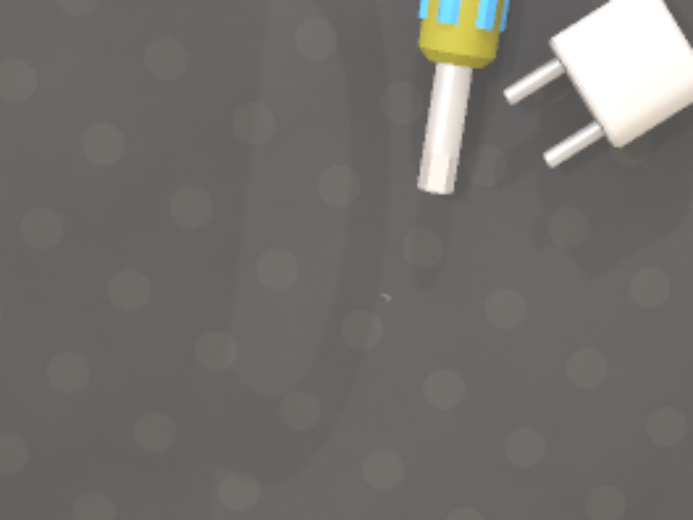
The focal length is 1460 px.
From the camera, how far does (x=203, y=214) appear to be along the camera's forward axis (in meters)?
0.39

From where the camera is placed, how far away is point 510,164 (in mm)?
380

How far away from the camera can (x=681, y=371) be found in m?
0.39

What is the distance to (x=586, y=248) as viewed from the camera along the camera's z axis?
382 millimetres

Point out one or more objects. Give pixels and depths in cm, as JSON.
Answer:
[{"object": "charger", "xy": [620, 69], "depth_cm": 35.2}]

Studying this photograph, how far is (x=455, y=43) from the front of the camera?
1.165 ft
